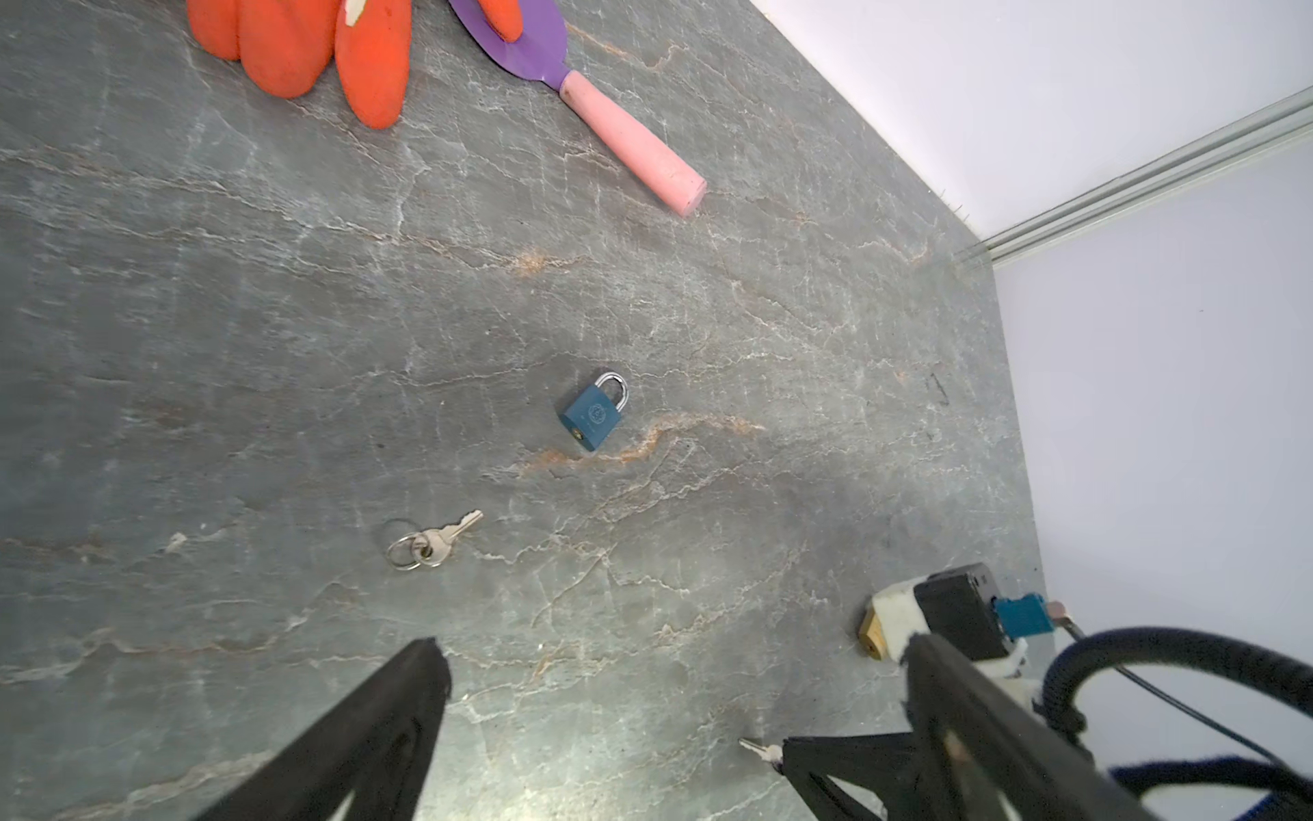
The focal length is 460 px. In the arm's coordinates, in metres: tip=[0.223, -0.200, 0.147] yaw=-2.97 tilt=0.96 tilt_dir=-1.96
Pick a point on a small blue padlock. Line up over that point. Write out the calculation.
Small blue padlock: pixel (590, 417)
Where the gripper would land: (466, 615)
Gap right in the picture ≈ 0.048 m
Gap up in the picture ≈ 0.086 m
Picture right, in the arm's axes = (cos(yaw), sin(yaw)) = (cos(-2.97), sin(-2.97)) = (-0.985, -0.171)
Picture up, in the arm's axes = (-sin(yaw), cos(yaw)) = (0.171, -0.985)
Move = gap right * picture right + gap up * picture up = 0.048 * (-0.985, -0.171) + 0.086 * (0.171, -0.985) = (-0.033, -0.093) m
Target = tip + move = (0.223, -0.200) + (-0.033, -0.093) = (0.190, -0.293) m
Length of the move = sqrt((-0.033)^2 + (-0.093)^2) = 0.099 m
Lined up already (within 0.02 m)? 0.099 >= 0.02, so no
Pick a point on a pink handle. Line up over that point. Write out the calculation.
Pink handle: pixel (677, 183)
Where the gripper would land: (466, 615)
Gap right in the picture ≈ 0.085 m
Gap up in the picture ≈ 0.225 m
Picture right, in the arm's axes = (cos(yaw), sin(yaw)) = (cos(-2.97), sin(-2.97)) = (-0.985, -0.171)
Picture up, in the arm's axes = (-sin(yaw), cos(yaw)) = (0.171, -0.985)
Move = gap right * picture right + gap up * picture up = 0.085 * (-0.985, -0.171) + 0.225 * (0.171, -0.985) = (-0.045, -0.236) m
Target = tip + move = (0.223, -0.200) + (-0.045, -0.236) = (0.178, -0.436) m
Length of the move = sqrt((-0.045)^2 + (-0.236)^2) = 0.240 m
Lined up already (within 0.02 m)? 0.240 >= 0.02, so no
